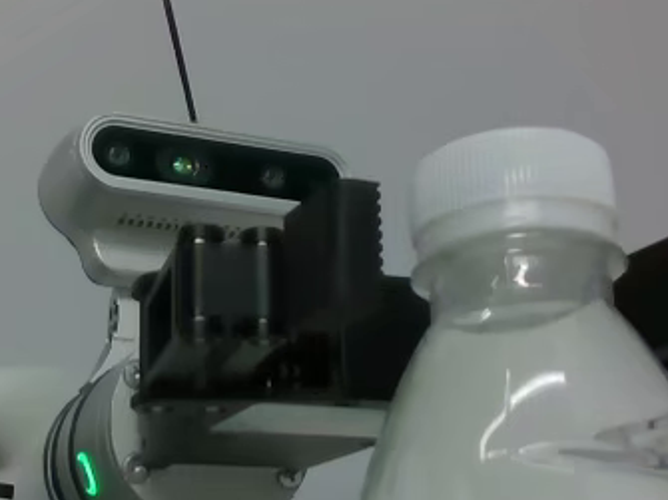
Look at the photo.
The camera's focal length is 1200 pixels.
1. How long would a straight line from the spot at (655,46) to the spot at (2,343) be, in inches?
17.2 inches.
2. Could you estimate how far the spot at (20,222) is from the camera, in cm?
71.3 centimeters.
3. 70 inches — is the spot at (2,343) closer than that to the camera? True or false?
True.
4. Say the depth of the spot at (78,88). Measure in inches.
28.0 inches.
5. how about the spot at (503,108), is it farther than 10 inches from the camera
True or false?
True.
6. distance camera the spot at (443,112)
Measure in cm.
76.0 centimeters.
